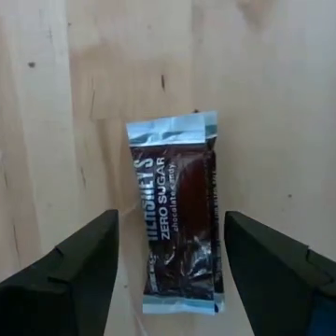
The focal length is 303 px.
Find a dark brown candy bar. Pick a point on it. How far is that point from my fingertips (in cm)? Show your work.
Where the fingertips would meet: pixel (173, 223), depth ≈ 11.0 cm
Dark brown candy bar: pixel (177, 219), depth ≈ 10.3 cm
Forward = object depth - fingertip depth = 10.3 - 11.0 = -0.7 cm
Right of the fingertips ≈ 0.1 cm
Down from the fingertips ≈ -0.2 cm
Distance = √(forward² + right² + down²) = √((-0.7)² + 0.1² + (-0.2)²) = 0.7 cm
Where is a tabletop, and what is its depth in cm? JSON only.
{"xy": [4, 122], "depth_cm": 10.4}
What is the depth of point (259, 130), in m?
0.115
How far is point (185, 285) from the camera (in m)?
0.109
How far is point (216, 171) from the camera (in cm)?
10.5
